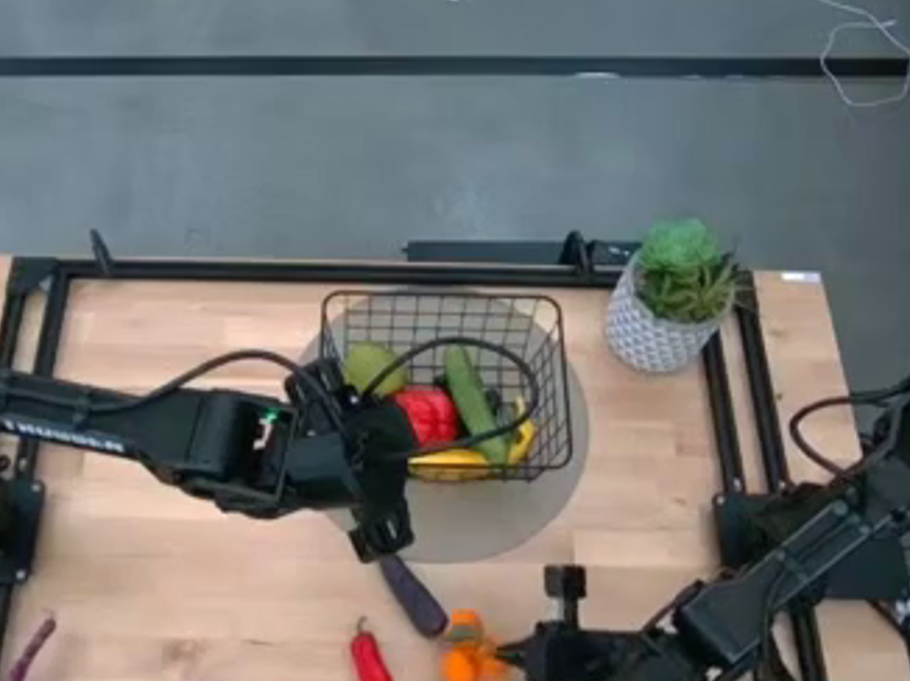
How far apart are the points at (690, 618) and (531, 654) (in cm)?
14.7
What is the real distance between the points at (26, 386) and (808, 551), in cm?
61.2
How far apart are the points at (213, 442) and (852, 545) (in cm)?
49.4
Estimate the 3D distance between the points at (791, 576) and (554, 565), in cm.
22.5
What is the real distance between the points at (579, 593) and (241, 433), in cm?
41.8
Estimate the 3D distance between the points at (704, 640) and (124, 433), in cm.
50.8
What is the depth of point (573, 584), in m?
0.875
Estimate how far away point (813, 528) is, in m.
0.700
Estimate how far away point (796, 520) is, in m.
0.894
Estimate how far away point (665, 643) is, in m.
0.763
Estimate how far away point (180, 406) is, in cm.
64.1
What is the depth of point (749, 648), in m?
0.736
